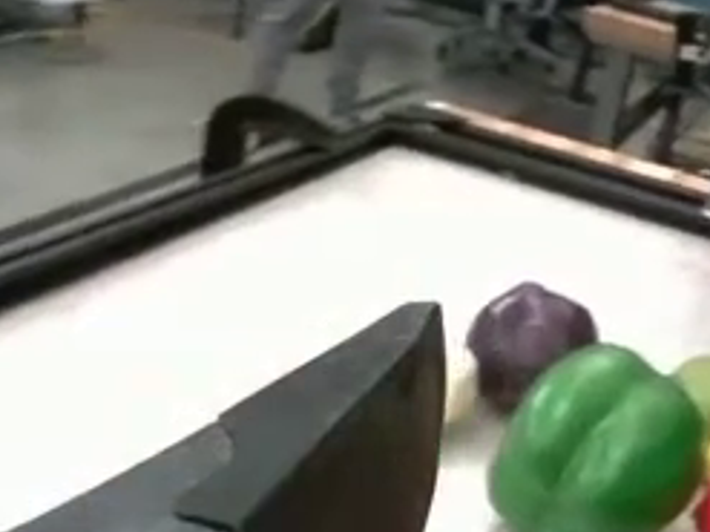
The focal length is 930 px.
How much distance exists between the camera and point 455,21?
16.493 ft

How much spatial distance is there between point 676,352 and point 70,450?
31.8cm

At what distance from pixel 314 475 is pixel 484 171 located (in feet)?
2.380

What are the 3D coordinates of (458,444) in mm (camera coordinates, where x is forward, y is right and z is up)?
(427, 48, -80)

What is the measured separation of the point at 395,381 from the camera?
89 mm

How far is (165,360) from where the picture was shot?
466mm

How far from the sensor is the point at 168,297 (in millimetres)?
521

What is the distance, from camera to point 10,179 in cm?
278.9

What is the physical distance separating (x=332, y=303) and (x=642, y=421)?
0.238m

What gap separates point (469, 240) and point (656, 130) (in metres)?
2.244

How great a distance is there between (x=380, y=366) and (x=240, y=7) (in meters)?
5.222

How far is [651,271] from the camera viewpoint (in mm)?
633

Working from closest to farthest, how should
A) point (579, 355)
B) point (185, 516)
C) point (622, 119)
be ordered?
point (185, 516)
point (579, 355)
point (622, 119)

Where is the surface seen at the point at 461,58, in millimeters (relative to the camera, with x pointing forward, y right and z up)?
(4925, 565, 1101)

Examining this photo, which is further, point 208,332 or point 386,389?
point 208,332

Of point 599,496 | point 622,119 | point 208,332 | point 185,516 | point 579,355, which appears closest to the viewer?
point 185,516

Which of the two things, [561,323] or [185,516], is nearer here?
[185,516]

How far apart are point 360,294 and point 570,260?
6.67 inches

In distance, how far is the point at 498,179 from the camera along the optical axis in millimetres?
774

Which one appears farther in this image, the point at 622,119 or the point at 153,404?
the point at 622,119

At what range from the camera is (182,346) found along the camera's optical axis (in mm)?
481

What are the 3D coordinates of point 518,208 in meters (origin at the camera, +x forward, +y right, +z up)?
(0.715, 0.127, 0.044)

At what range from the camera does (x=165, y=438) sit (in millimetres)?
413
